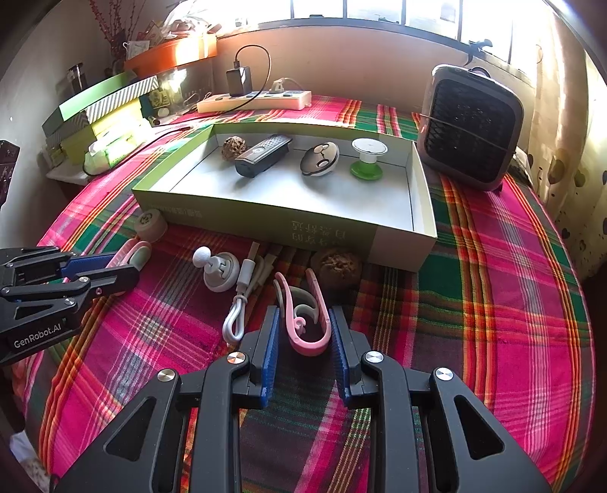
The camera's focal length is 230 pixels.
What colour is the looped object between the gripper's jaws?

It is pink.

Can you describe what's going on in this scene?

A robot's dark gripper jaws reach over a table covered with a bright plaid cloth, closing around a pink looped object. Behind it is a shallow open box holding a few small items, with a cable and other odds and ends lying in front. A power strip, stacked boxes and a dark-fronted appliance sit further back near a window.

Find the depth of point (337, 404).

9.9 centimeters

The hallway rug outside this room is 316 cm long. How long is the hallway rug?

316 cm

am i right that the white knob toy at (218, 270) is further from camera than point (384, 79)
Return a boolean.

False

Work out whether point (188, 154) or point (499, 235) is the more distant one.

Point (188, 154)

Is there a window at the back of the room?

Yes, there is a window along the back wall.

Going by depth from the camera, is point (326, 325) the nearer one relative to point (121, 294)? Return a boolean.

True

